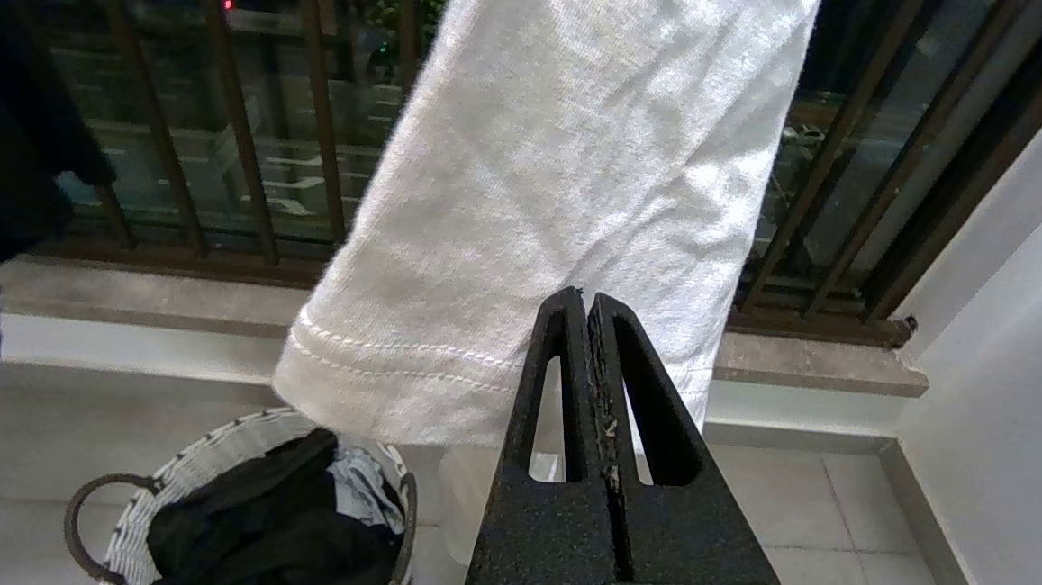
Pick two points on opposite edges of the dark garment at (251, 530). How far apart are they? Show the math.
Real size ≈ 30.1 cm
Edges: (149, 530), (390, 530)
Apparent size = 390 − 149 = 241 px
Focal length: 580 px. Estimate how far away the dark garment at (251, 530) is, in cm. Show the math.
Depth = focal length × real size ÷ apparent size = 580 × 30.1 ÷ 241 = 72.4 cm
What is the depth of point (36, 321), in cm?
106.5
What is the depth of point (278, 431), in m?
0.849
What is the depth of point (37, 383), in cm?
116.2
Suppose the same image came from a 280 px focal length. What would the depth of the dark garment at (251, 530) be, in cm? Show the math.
Depth = focal length × real size ÷ apparent size = 280 × 30.1 ÷ 241 = 35.0 cm
